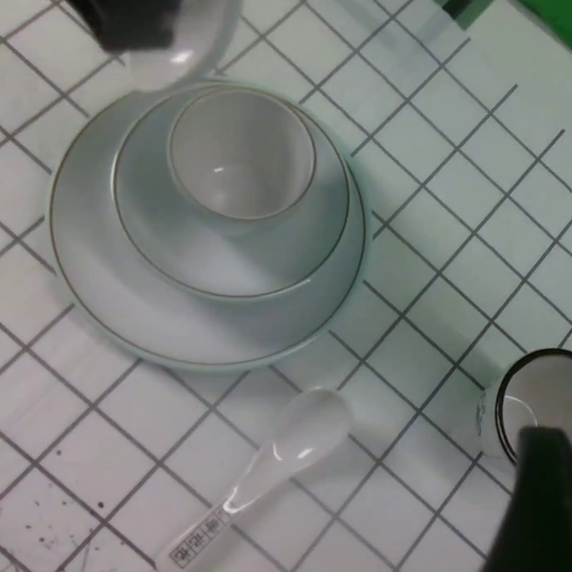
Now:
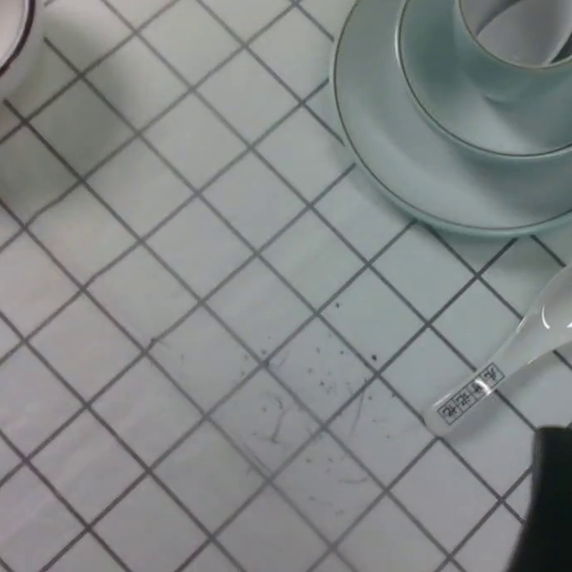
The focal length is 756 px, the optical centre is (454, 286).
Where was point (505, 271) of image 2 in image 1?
[241, 401]
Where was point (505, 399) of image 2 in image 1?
[242, 533]
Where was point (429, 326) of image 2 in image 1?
[161, 466]
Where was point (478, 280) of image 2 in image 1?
[212, 412]
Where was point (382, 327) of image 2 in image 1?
[109, 471]
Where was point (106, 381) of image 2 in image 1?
out of view
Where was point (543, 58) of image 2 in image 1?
[261, 208]
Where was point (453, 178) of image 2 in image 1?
[183, 313]
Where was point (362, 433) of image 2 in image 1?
out of view
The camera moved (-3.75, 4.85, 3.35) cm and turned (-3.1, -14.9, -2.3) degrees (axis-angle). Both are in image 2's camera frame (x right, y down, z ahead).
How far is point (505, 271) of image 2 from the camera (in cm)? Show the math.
Match in image 1: (241, 401)
Lens distortion: small
With the camera's turn undone = (241, 401) rotated by (3.1, 14.9, 2.3) degrees = (440, 351)
Disparity in y = 351 - 271 = 80 px
Pixels from centre = 351 - 286 = 65 px
Depth = (focal length * move down - pixels from centre * move ahead) / disparity = (756 * 4.85 - 65 * 3.35) / 80 = (3666.6 - 217.75) / 80 = 3448.85 / 80 = 43.1 cm
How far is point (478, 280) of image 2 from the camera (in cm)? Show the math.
Match in image 1: (212, 412)
Lens distortion: small
With the camera's turn undone = (212, 412) rotated by (3.1, 14.9, 2.3) degrees = (414, 360)
Disparity in y = 360 - 280 = 80 px
Pixels from centre = 360 - 286 = 74 px
Depth = (focal length * move down - pixels from centre * move ahead) / disparity = (756 * 4.85 - 74 * 3.35) / 80 = (3666.6 - 247.9) / 80 = 3418.7 / 80 = 42.7 cm
